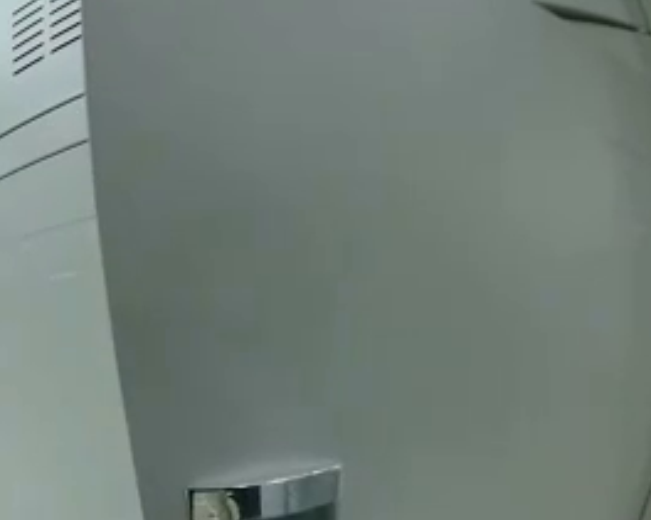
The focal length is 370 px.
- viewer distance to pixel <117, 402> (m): 0.193
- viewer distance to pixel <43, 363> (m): 0.198
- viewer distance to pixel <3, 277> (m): 0.204
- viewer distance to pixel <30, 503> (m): 0.189
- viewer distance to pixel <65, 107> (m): 0.207
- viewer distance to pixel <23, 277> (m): 0.203
